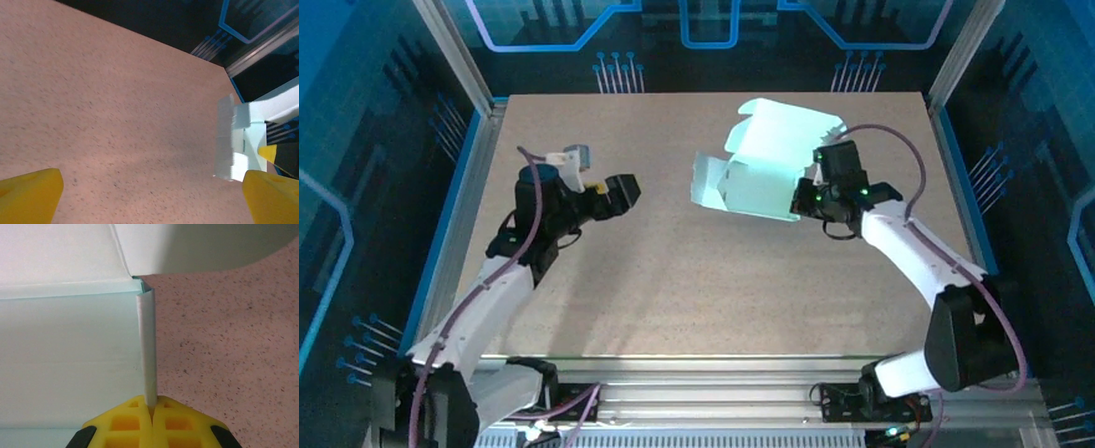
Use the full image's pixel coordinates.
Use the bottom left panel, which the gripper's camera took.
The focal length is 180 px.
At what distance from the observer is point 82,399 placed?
0.414ft

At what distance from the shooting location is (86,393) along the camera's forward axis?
0.410 feet

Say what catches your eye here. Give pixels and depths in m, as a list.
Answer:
- wide panel [70,359]: 0.118 m

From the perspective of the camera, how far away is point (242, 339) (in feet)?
0.66

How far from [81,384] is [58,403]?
24 millimetres

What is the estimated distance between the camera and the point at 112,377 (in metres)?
0.12

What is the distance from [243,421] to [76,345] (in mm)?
184

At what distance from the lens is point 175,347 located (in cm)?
22.6

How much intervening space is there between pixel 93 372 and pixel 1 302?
0.220 ft

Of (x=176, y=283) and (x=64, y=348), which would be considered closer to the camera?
(x=64, y=348)

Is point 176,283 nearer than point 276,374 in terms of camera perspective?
No

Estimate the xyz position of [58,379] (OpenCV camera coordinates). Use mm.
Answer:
(-62, 29, 123)

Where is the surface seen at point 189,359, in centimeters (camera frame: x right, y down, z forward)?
(4.7, 2.5, 21.8)

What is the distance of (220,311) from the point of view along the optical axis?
21.3 cm

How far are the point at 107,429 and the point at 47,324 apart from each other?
7.9cm

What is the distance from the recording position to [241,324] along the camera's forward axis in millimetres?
204

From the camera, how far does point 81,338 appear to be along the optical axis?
4.46 inches

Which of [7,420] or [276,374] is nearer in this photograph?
[7,420]
